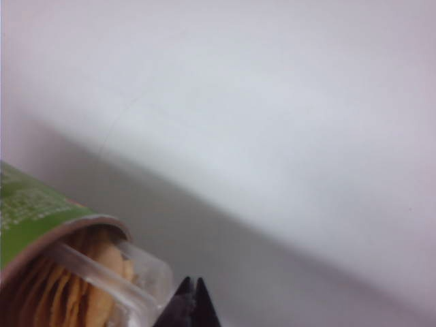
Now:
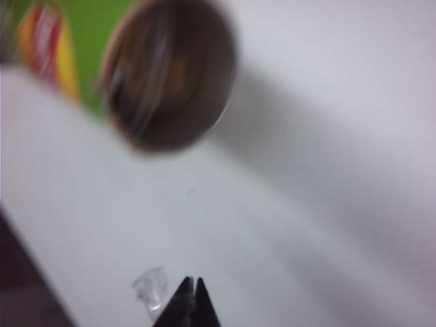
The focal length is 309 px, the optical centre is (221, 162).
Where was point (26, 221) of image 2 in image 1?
out of view
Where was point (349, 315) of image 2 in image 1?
[292, 308]
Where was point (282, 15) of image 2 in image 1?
[163, 26]
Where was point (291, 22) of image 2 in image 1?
[173, 31]
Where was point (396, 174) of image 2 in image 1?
[299, 150]
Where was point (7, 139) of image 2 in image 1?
out of view
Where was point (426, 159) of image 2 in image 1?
[321, 128]
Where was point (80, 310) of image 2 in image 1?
out of view
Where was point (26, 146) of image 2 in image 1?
out of view
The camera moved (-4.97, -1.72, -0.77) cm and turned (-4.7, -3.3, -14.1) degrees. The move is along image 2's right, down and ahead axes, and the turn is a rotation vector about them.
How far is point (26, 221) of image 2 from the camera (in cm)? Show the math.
Match in image 1: out of view, so can't triangulate
Depth ≈ 33.8 cm
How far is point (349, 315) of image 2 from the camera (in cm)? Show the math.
Match in image 1: (292, 308)
Lens distortion: small
Without the rotation = (292, 308) rotated by (4.7, 3.3, 14.1) degrees = (274, 294)
Parallax in x = 274 - 349 = -75 px
Pixels from centre = 274 - 221 = 53 px
Depth = (focal length * move right - pixels from centre * move ahead) / parallax = (309 * (-4.97) - 53 * (-0.77)) / (-75) = (-1535.73 - (-40.81)) / (-75) = -1494.92 / (-75) = 19.9 cm
